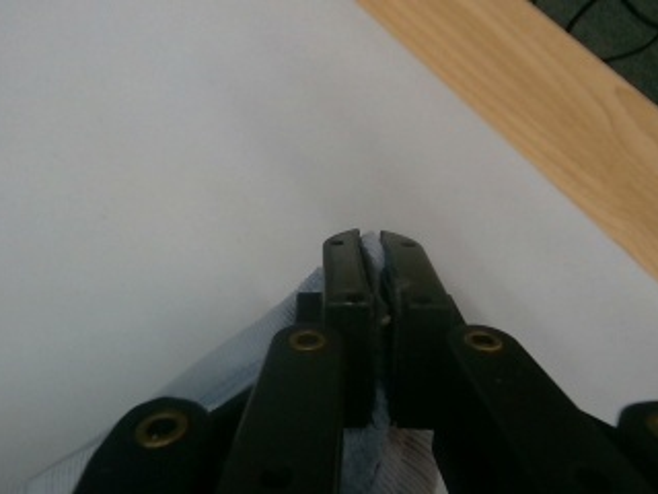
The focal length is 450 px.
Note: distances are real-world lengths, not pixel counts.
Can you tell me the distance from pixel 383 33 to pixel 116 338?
175 millimetres

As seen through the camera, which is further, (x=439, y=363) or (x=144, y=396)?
(x=144, y=396)

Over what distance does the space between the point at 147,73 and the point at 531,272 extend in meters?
0.181

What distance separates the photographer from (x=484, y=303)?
6.64 inches

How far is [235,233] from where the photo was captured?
0.559 ft

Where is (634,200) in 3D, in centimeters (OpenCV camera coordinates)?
(14.5, -2.2, 21.3)

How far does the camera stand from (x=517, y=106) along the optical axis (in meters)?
0.227

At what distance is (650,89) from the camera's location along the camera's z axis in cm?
103.4

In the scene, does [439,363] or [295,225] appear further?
[295,225]

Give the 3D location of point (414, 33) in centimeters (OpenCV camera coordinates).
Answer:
(4.5, -11.3, 23.7)

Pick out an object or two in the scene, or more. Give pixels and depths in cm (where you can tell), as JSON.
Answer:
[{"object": "wooden strip", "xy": [599, 155], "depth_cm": 22.0}, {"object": "pale blue cloth", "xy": [251, 353]}]

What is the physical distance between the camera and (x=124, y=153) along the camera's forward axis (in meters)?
0.178

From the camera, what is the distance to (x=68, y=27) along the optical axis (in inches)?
7.76

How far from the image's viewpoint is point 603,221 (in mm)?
208

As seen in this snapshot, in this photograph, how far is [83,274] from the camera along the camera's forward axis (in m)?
0.160

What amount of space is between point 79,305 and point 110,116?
0.080m

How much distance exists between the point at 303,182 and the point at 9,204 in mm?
112

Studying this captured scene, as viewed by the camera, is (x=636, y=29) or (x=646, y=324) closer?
(x=646, y=324)
